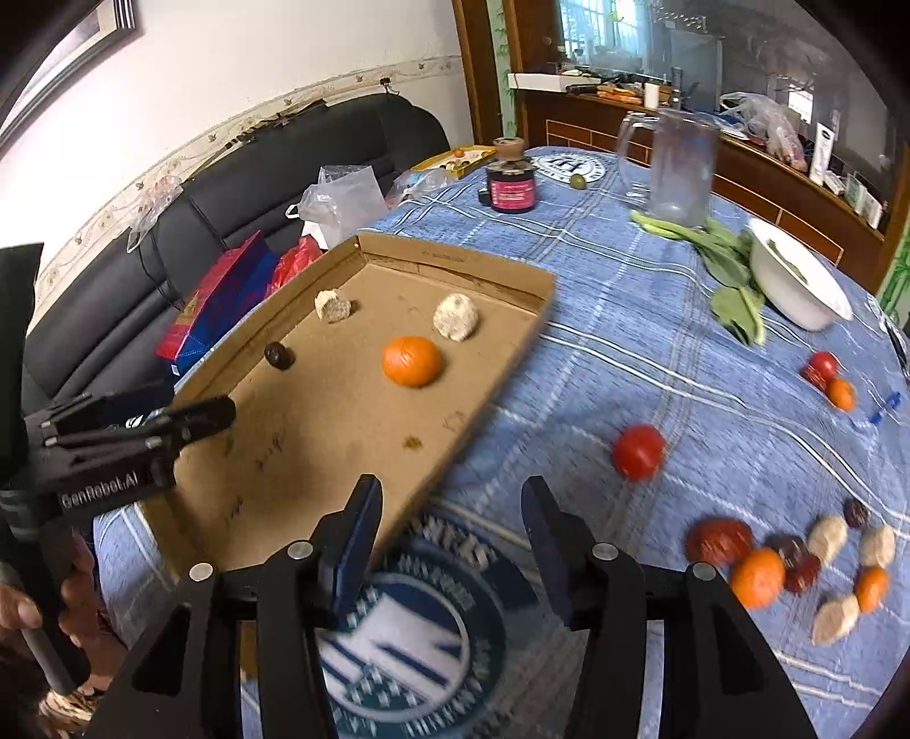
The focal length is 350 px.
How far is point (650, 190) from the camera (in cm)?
31.0
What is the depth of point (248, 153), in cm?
75.1
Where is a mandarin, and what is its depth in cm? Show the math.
Location: (412, 360)
Endpoints: (382, 361), (442, 361)
Size in pixels = 442 - 382 = 60 px
Real size ≈ 3.7 cm
Distance from the camera = focal length × real size / size in pixels = 350 × 3.7 / 60 = 21.6 cm
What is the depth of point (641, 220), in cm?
32.0
